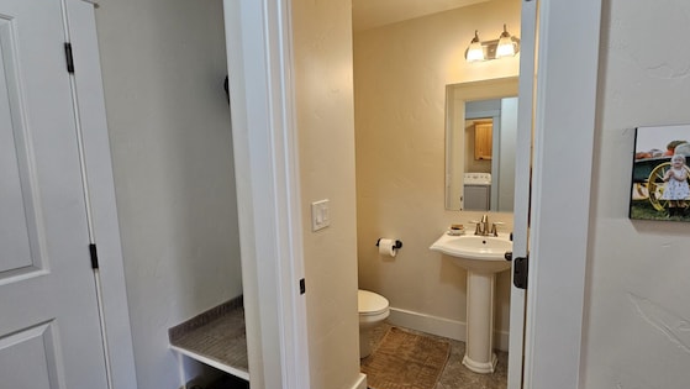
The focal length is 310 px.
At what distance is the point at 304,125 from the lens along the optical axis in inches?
46.2

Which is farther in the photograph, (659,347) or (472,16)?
(472,16)

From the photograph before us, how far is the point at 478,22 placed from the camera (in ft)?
6.40

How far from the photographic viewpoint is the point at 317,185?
50.6 inches

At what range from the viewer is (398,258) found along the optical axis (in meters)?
2.44

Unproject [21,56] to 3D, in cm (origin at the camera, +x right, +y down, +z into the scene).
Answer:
(-111, -48, 112)

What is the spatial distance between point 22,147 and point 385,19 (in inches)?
81.4

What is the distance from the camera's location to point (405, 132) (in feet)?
7.47

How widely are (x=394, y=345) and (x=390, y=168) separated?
1.33 metres

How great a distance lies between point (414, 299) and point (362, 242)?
2.02 ft

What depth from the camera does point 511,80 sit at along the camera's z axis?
1.90m

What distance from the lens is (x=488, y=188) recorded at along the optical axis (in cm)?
205

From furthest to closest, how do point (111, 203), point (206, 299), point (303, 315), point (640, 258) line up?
point (206, 299) → point (111, 203) → point (303, 315) → point (640, 258)

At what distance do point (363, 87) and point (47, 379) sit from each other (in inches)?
90.8

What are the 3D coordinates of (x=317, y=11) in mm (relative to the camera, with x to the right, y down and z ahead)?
(-104, -738, 1238)

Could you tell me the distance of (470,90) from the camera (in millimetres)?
2041

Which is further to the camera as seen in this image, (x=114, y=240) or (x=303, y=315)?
(x=114, y=240)

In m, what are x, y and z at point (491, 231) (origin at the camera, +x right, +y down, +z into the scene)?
(1.01, 0.25, 2.02)

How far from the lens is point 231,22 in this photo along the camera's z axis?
1.05m

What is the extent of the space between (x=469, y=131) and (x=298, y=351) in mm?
1743

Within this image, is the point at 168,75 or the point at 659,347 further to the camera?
the point at 168,75

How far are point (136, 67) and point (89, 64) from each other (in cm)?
18

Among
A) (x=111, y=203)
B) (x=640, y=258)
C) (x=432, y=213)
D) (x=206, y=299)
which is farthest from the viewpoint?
(x=432, y=213)
